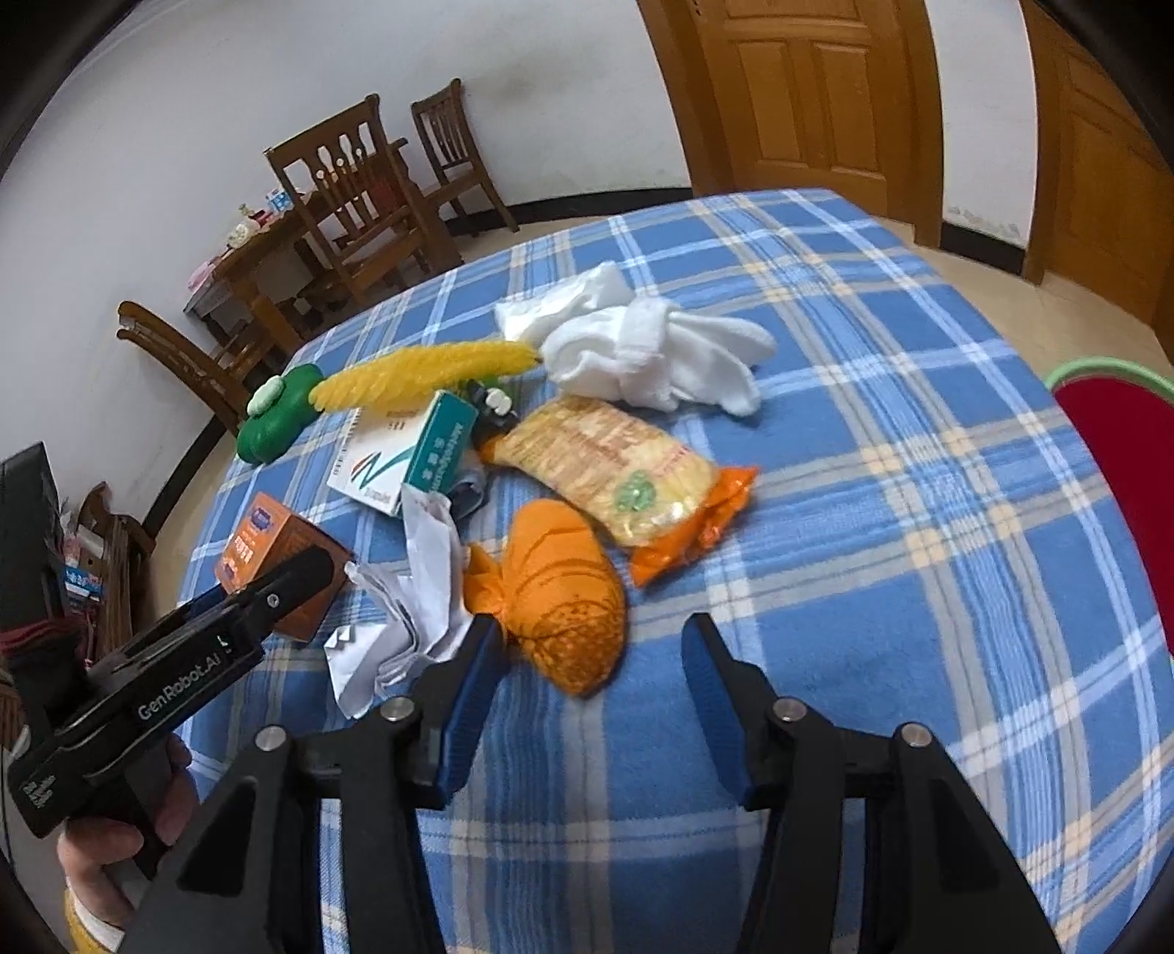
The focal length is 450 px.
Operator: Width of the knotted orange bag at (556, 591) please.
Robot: 0.046 m
